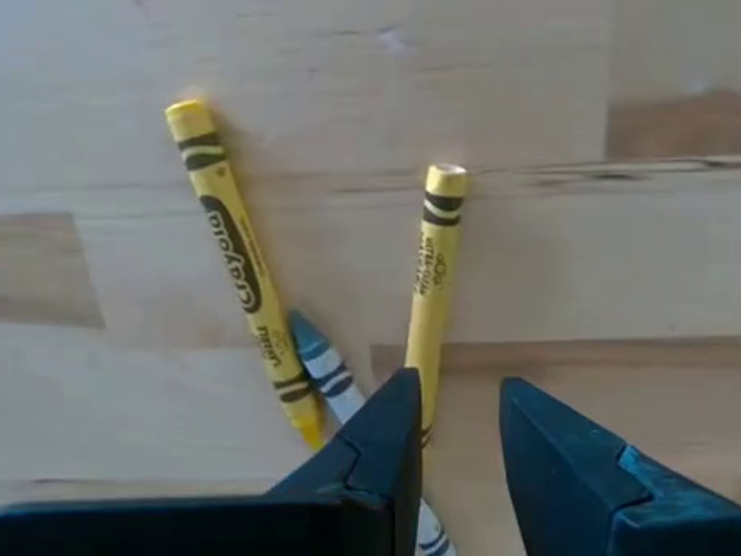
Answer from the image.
[request] Tool tip moves 50mm along its heading. Still short of the yellow crayon at (189, 118) afterwards?
[reply] Nope
[request] Would the gripper have to move left or right to meet the yellow crayon at (189, 118)?
[reply] Left
[request] Work out whether, in its camera frame, the gripper shifts up or down to point straight at the yellow crayon at (189, 118).
[reply] Up
